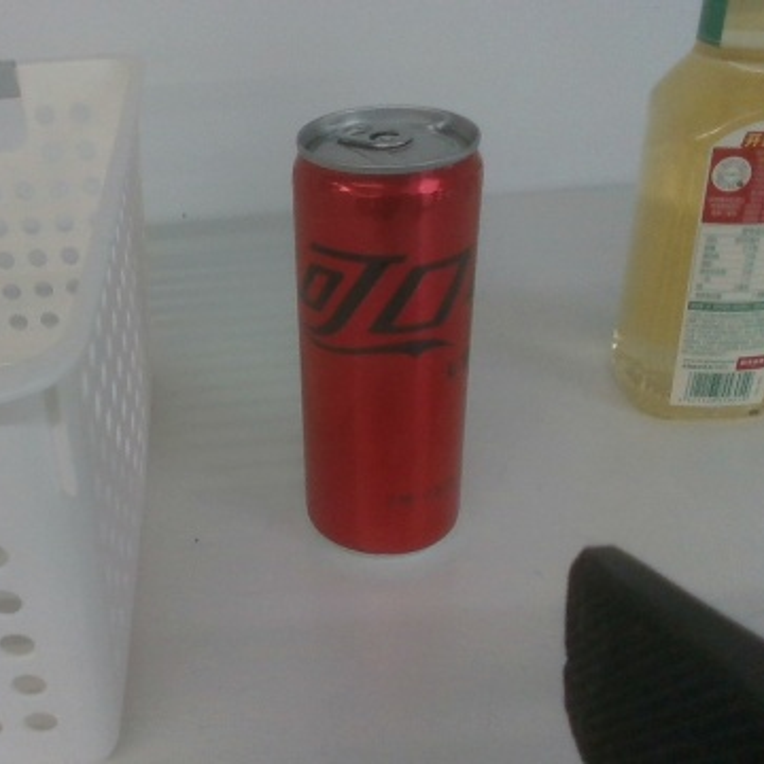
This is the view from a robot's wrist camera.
Input: Which piece, right or left, would the bottle seen at column 745, row 139 land in if the picture were sliced top to bottom at a point between the can seen at column 387, row 166 and the bottle seen at column 745, row 139?
Options: left | right
Output: right
Input: A gripper heading camera-right to come level with the bottle seen at column 745, row 139 halts here. Which error is this, stopped short or overshot?
Options: overshot | stopped short
Output: stopped short
